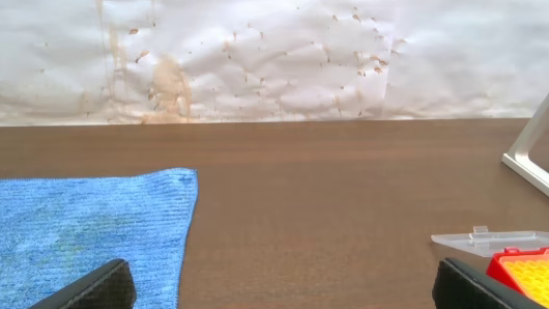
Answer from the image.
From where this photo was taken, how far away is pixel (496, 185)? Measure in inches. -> 17.8 inches
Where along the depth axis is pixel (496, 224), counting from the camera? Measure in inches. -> 15.1 inches
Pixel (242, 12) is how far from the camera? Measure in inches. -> 21.4 inches
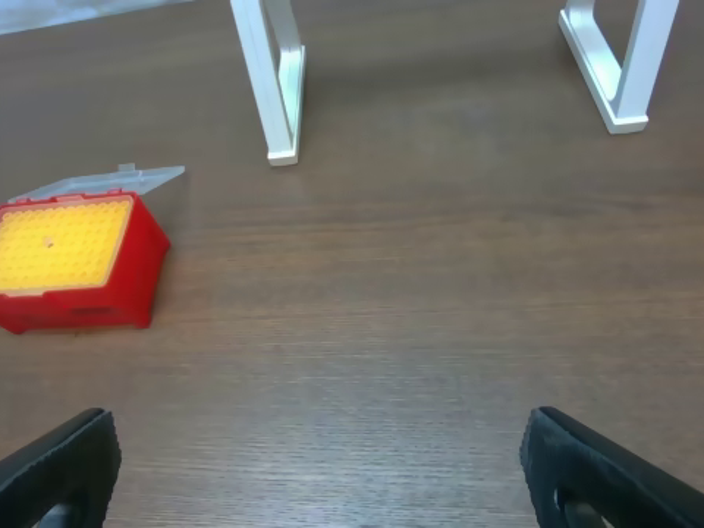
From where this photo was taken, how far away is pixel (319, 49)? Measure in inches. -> 20.5 inches
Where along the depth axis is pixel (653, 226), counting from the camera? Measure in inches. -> 13.7 inches
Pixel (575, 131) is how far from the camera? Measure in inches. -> 16.0 inches
